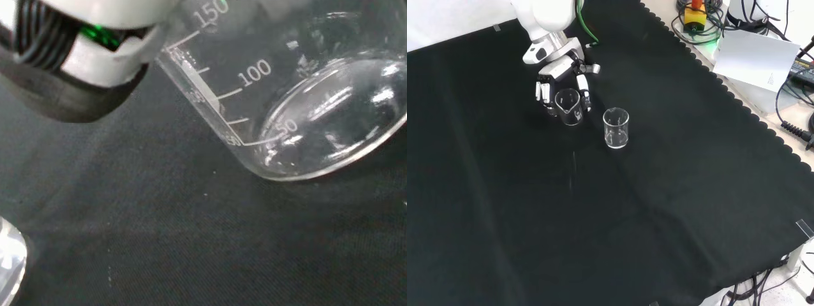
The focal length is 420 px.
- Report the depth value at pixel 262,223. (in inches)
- Roughly 5.3 inches.
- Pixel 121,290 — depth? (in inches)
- Roughly 5.8 inches.
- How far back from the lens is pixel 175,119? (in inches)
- Roughly 7.9 inches.
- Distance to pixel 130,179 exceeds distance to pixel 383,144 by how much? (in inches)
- Roughly 2.2 inches.
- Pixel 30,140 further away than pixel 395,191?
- Yes.
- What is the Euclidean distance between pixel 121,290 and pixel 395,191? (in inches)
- Roughly 3.7 inches.
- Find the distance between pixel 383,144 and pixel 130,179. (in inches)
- Roughly 4.1 inches.
